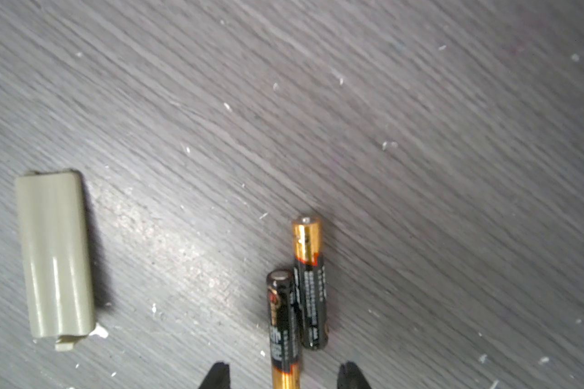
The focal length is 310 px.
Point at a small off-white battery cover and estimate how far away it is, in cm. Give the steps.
Pixel: (48, 194)
Opposite edges: (47, 174), (65, 350)
Size in the image = √((65 − 47)² + (350 − 174)²) = 177 px
Real size ≈ 6.1 cm
Distance = focal length × real size / size in the image = 310 × 6.1 / 177 = 10.7 cm
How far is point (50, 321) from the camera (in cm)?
11.1
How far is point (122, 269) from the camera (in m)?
0.116
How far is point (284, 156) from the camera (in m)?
0.104
